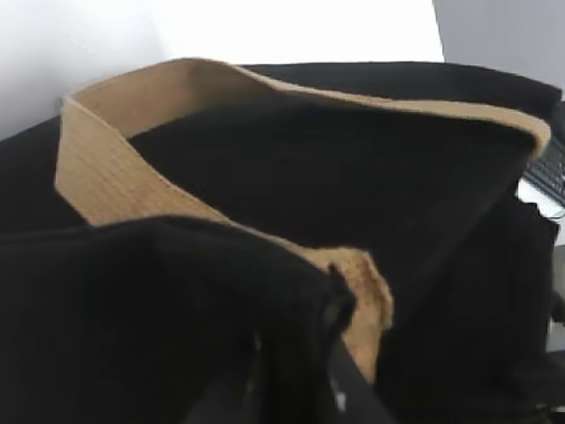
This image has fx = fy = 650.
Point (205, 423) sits 85 mm from the camera.
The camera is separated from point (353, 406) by 81 mm.
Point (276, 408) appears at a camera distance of 94 mm.
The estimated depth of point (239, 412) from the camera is 86 mm.
